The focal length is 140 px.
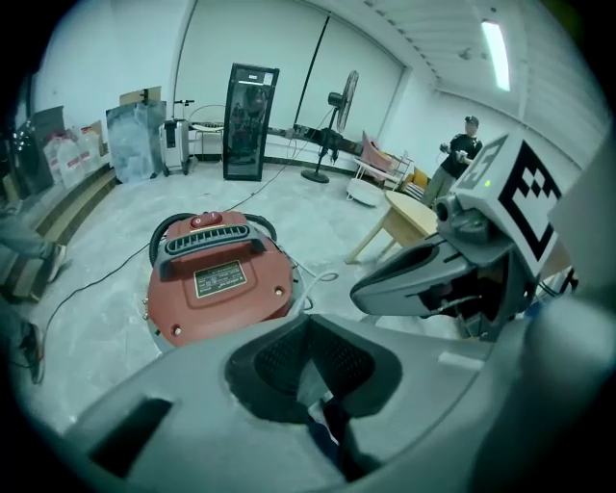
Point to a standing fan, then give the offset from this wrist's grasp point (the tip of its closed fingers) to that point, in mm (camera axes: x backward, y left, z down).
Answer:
(337,116), offset (-1510, -381, -1813)

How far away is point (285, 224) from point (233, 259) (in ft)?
2.790

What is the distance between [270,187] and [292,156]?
108.2 centimetres

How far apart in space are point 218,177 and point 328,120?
208.6 cm

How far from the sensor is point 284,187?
4.889 feet

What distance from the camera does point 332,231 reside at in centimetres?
110.4

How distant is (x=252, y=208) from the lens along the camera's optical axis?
1.061 m

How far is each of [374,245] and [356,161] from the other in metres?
0.973

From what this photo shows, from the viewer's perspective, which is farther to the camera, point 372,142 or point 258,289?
point 372,142

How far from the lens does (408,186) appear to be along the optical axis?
257.9 centimetres

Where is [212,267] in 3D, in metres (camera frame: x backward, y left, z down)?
(-0.163, 0.123, 0.032)

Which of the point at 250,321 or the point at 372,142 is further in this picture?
the point at 372,142

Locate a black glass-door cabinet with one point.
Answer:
[251, 119]

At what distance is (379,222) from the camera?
668 mm

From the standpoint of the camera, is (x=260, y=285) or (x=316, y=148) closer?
(x=260, y=285)

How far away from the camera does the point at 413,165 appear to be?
284.6cm

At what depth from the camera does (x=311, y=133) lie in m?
2.169

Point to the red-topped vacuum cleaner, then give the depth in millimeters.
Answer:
(220, 280), 153 millimeters

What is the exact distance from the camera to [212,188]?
1.131m

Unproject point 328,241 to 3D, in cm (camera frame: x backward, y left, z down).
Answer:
(-100.7, -13.6, -0.9)
